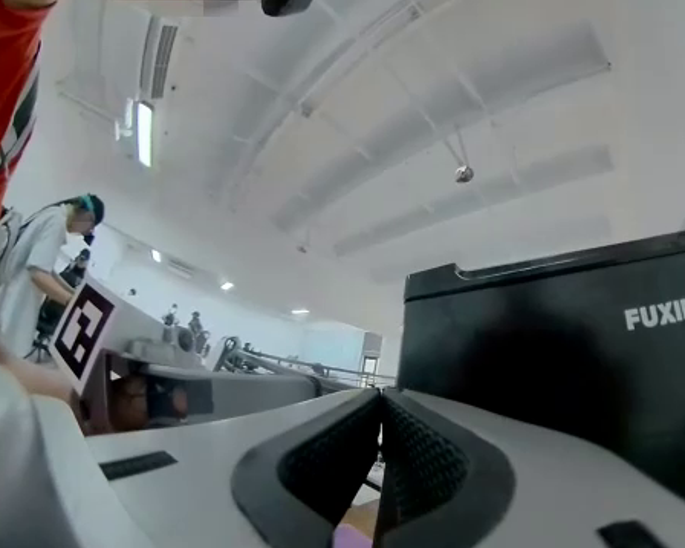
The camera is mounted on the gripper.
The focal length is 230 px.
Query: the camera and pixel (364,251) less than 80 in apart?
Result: No
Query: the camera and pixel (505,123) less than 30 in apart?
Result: No
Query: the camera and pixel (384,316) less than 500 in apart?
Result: Yes
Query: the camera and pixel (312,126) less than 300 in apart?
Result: Yes
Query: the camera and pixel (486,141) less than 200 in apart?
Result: Yes
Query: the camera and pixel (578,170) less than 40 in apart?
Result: No
